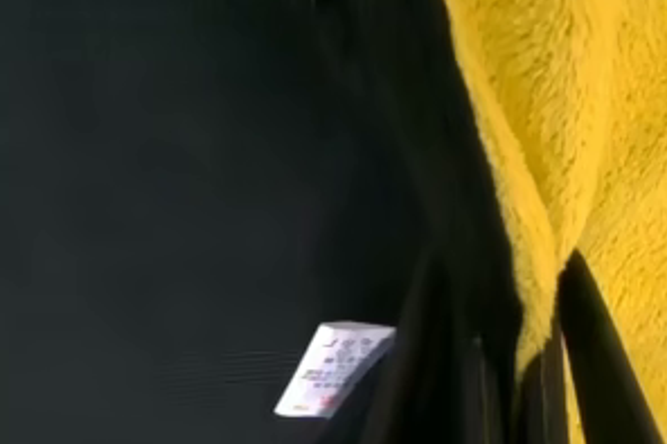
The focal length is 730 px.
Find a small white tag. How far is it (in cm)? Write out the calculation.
Position in the image: (348, 345)
Opposite edges: (309, 416), (360, 324)
Size in the image = √((360 - 309)² + (416 - 324)²) = 105 px
Actual size ≈ 2.1 cm
Depth = focal length × actual size / size in the image = 730 × 2.1 / 105 = 14.6 cm
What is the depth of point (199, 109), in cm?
11.9
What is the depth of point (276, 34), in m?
0.12
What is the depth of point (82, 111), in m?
0.12
